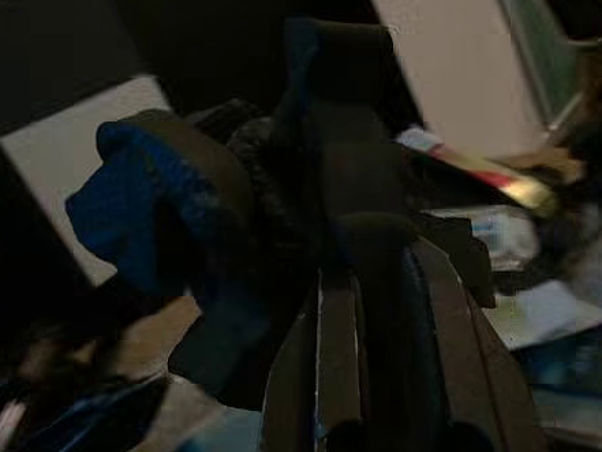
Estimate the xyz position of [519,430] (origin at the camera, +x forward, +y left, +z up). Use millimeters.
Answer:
(68, -27, -25)

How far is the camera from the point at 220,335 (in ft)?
0.394

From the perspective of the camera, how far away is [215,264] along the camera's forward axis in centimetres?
11.6

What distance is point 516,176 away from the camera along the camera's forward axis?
1.535ft

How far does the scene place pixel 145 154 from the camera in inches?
4.84

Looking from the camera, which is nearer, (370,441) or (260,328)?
(370,441)

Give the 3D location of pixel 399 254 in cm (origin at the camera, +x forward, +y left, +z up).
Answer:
(9.7, -1.7, -0.5)

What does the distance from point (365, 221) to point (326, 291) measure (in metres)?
0.018

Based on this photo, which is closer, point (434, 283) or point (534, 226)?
point (434, 283)

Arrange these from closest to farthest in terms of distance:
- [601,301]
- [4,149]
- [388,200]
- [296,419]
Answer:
[296,419] → [388,200] → [601,301] → [4,149]

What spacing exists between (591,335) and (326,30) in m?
0.241

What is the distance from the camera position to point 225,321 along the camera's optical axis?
11.9 cm

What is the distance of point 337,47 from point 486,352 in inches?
3.43

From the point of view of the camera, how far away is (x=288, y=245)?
11.6cm

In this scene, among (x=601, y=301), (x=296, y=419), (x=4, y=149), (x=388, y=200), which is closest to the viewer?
(x=296, y=419)

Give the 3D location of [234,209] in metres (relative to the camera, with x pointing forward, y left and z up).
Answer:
(0.114, 0.013, 0.003)

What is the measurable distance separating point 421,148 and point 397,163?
1.473ft

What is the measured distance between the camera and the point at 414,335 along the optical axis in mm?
83

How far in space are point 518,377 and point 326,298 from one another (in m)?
0.029

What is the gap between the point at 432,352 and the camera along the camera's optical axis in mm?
76

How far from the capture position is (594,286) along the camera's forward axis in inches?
12.36

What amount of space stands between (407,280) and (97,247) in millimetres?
91

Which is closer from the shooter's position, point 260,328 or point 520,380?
point 520,380
